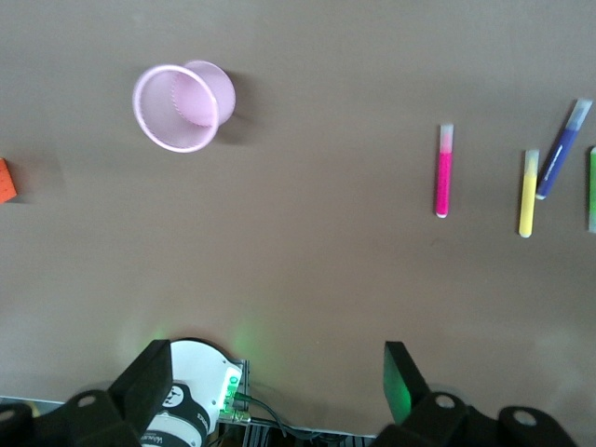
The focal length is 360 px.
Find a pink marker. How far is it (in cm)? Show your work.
Location: (445, 144)
Edges: (441, 217), (447, 124)
Apparent size = √((447 − 441)² + (217 − 124)²) = 93 px
Physical size ≈ 13.0 cm
Distance = focal length × physical size ÷ apparent size = 360 × 13.0 ÷ 93 = 50.3 cm
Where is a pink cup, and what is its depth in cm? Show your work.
Location: (181, 102)
Edges: (135, 114), (234, 100)
Apparent size = √((234 − 135)² + (114 − 100)²) = 100 px
Physical size ≈ 11.9 cm
Distance = focal length × physical size ÷ apparent size = 360 × 11.9 ÷ 100 = 42.8 cm
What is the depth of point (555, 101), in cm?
44.1
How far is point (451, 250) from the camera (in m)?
0.550
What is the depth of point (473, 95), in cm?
44.4
